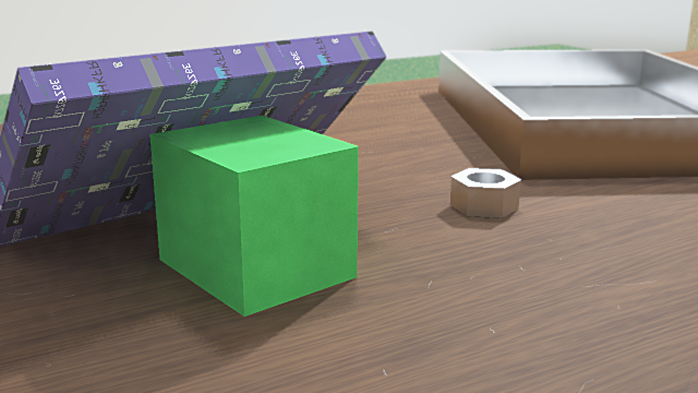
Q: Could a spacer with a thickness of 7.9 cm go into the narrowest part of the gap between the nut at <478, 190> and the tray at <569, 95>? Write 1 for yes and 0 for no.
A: 0
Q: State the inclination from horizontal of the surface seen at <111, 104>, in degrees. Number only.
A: 44
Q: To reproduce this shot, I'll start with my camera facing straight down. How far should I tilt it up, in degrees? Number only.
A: 71
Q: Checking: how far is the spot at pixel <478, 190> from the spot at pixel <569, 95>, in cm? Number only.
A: 31.3
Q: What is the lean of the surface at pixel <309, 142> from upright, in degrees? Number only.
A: 90
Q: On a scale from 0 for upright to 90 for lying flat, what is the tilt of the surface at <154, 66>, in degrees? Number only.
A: 44
